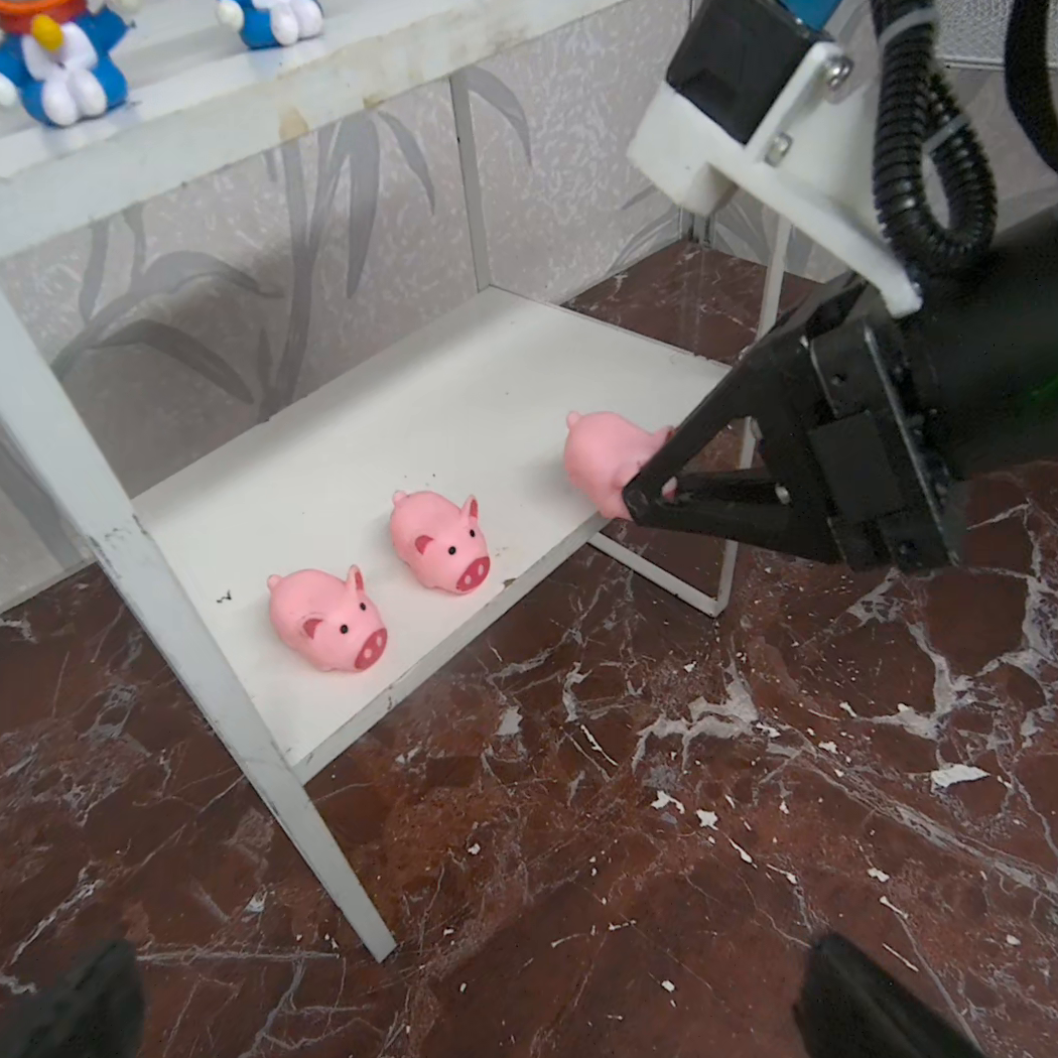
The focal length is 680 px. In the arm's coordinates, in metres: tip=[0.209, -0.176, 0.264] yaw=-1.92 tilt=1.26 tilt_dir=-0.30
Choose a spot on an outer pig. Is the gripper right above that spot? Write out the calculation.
Outer pig: pixel (329, 621)
Going straight down, the gripper lands: below the image
Gap right in the image ≈ -0.059 m
Gap up in the image ≈ 0.136 m
Image right, in the arm's axes = (cos(yaw), sin(yaw)) = (cos(-1.92), sin(-1.92)) = (-0.342, -0.940)
Image up, in the arm's axes = (-sin(yaw), cos(yaw)) = (0.940, -0.342)
Move = gap right × image right + gap up × image up = -0.059 × (-0.342, -0.940) + 0.136 × (0.940, -0.342) = (0.148, 0.009) m
New position = tip + move = (0.209, -0.176) + (0.148, 0.009) = (0.357, -0.167) m
Length of the move = √(0.148² + 0.009²) = 0.148 m
Lined up (within 0.02 m)? 0.148 ≥ 0.02, so no
